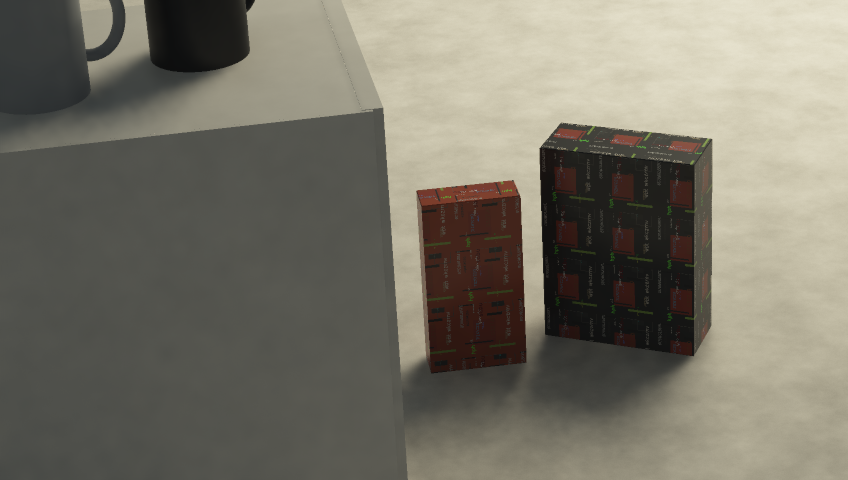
The estimated distance from the spot at (189, 86) to the box at (627, 237) is 0.6 m.
The box at (627, 237) has a depth from the camera of 2.2 m.
In camera coordinates, the spot at (631, 222) has a depth of 2.1 m.
Of the spot at (142, 465) and the spot at (805, 192), the lower depth value goes to the spot at (142, 465).
